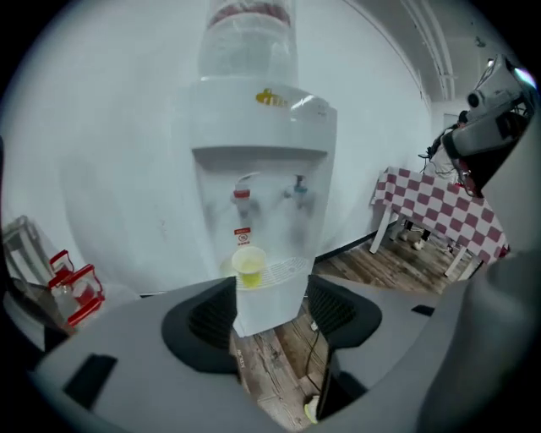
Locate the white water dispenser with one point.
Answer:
[261, 128]

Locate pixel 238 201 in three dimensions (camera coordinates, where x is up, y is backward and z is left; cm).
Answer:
(2.2, -18.3, 4.9)

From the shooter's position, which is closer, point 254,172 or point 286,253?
point 254,172

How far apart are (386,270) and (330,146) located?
1.18 m

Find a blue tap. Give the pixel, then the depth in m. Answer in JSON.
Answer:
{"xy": [297, 189], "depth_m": 0.222}

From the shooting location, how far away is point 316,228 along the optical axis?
0.31 meters

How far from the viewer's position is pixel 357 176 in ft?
2.21

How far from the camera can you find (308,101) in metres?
0.17

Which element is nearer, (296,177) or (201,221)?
(201,221)

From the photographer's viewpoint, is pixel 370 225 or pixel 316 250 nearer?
pixel 316 250

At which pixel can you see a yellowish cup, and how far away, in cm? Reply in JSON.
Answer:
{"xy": [249, 265], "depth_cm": 27.9}

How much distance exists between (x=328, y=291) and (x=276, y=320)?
21.92 inches

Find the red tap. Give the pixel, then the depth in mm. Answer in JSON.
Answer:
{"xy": [243, 200], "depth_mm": 184}

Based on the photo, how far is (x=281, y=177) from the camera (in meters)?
0.22

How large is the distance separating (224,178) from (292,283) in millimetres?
356

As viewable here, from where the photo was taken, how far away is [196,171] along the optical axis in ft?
0.52

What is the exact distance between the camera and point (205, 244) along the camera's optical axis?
209mm

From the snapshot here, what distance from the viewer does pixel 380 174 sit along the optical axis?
777mm

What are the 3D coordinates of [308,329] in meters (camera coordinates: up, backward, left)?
(-0.545, -0.484, -0.178)

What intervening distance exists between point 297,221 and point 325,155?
0.506ft

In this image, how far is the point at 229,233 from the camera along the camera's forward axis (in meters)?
0.23
